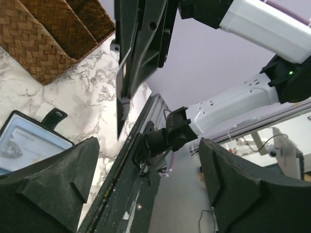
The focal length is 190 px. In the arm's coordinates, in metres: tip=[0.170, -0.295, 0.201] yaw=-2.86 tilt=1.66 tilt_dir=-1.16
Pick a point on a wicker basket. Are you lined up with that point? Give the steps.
Wicker basket: pixel (44, 34)
Where the gripper would land if it went straight down: (15, 204)
Error right in the picture ≈ -0.107 m (measured in the arm's xy plane; from this camera angle, the point appears right of the landing spot)
Error up in the picture ≈ 0.179 m
Picture right, in the arm's axes = (cos(yaw), sin(yaw)) = (cos(-2.86), sin(-2.86)) = (-0.961, -0.278)
Picture up, in the arm's axes = (-sin(yaw), cos(yaw)) = (0.278, -0.961)
Move = error right × picture right + error up × picture up = -0.107 × (-0.961, -0.278) + 0.179 × (0.278, -0.961) = (0.153, -0.142) m
Goal = tip + move = (0.170, -0.295) + (0.153, -0.142) = (0.323, -0.437) m
Length of the move = √(0.153² + (-0.142)²) = 0.209 m
Lined up (within 0.02 m)? 0.209 ≥ 0.02, so no
